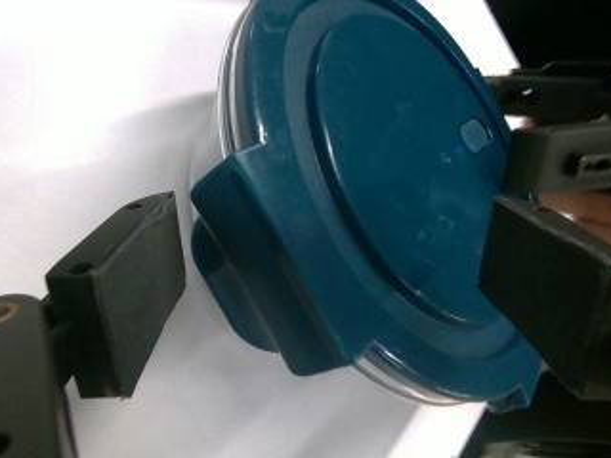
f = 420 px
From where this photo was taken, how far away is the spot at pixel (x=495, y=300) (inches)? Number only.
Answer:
4.0
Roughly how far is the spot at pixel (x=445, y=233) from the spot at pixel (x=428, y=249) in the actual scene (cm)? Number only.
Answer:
0.9
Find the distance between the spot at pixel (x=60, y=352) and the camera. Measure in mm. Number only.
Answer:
66
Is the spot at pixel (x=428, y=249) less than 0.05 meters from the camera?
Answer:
No
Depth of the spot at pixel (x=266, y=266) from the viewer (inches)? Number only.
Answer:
3.5
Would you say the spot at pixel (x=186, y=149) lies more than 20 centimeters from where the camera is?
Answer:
No
